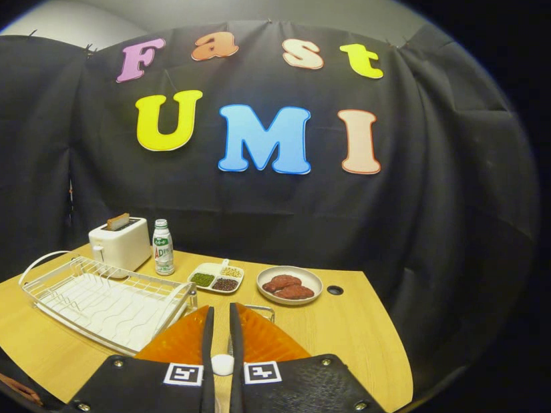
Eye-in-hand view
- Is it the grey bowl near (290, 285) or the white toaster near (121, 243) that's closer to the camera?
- The white toaster.
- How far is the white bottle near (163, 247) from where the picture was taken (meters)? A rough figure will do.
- Roughly 0.56m.
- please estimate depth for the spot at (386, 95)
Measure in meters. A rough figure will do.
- Roughly 0.76m.
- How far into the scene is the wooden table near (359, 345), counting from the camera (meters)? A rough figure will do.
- Roughly 0.37m.
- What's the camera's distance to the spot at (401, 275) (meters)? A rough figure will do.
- Roughly 0.82m.
